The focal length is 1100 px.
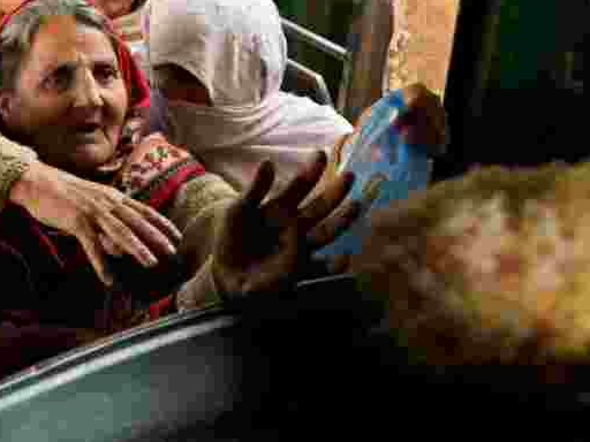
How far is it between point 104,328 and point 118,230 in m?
0.19

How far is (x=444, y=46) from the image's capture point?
2.18m

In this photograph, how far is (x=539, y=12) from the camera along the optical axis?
0.93 meters

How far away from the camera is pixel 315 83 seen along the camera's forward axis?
288 cm

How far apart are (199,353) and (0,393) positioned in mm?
187

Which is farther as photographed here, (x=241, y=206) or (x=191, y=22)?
(x=191, y=22)

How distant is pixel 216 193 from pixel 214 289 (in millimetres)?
428

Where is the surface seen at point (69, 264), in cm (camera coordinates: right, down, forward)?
(-33, 6, 163)

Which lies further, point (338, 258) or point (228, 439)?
point (338, 258)

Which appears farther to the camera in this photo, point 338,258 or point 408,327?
point 338,258

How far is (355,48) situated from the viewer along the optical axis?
262 cm

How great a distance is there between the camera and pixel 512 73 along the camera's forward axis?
0.96 meters

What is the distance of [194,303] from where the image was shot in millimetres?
1364

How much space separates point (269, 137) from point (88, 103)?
50cm

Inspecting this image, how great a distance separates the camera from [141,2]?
253 centimetres

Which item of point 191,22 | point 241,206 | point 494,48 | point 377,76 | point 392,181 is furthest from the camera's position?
point 377,76

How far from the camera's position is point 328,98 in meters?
2.82

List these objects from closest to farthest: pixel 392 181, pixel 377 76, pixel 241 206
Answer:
pixel 241 206, pixel 392 181, pixel 377 76

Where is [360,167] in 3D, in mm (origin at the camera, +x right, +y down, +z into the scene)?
(87, -72, 1483)

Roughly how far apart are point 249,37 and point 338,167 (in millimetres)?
614

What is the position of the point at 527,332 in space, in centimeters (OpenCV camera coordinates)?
(15, 7, 73)

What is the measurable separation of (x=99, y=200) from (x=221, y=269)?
0.39 meters

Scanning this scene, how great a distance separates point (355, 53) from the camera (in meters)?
2.63
